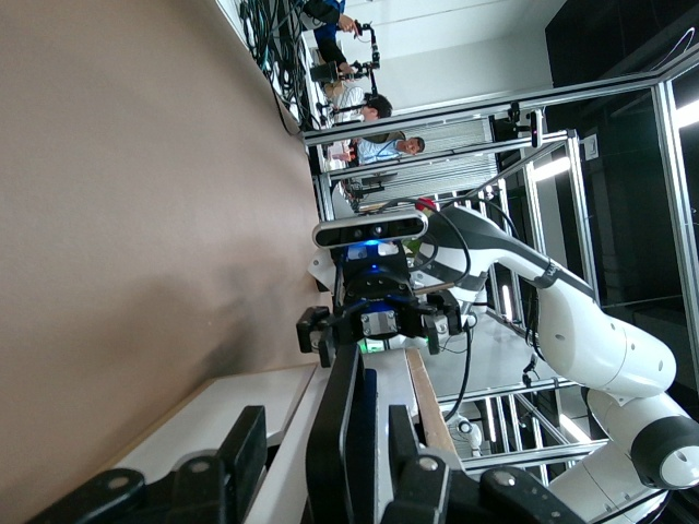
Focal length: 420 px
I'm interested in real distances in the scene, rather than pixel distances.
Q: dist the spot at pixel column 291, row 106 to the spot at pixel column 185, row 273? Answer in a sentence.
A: The 3D distance between the spot at pixel column 291, row 106 and the spot at pixel column 185, row 273 comes to 99.0 centimeters.
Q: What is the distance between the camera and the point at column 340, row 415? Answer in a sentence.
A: In this image, the depth of the point at column 340, row 415 is roughly 16.5 centimeters.
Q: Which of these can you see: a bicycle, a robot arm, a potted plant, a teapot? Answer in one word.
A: Arm
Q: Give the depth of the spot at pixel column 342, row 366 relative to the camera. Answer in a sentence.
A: The z-distance from the camera to the spot at pixel column 342, row 366 is 22.3 centimeters.
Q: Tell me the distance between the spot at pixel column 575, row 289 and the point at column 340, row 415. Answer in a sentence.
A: The estimated distance from the point at column 340, row 415 to the spot at pixel column 575, row 289 is 53.9 centimeters.
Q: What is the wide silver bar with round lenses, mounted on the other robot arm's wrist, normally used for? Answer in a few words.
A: Capturing images
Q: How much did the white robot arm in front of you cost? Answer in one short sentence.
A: I can't tell the robot arm's price from a photo.
